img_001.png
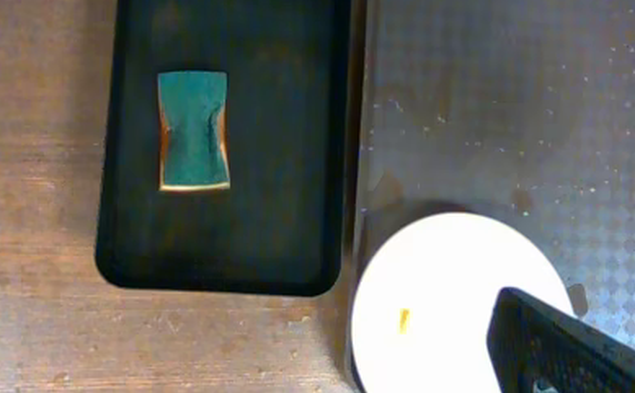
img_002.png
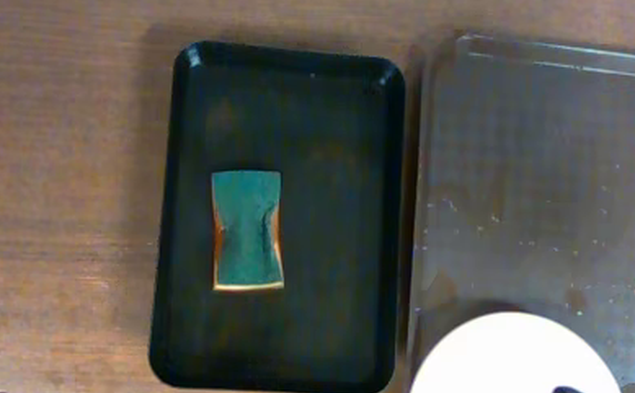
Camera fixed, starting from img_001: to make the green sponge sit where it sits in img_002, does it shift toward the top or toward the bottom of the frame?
Toward the bottom.
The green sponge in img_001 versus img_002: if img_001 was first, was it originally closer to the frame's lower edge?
No.
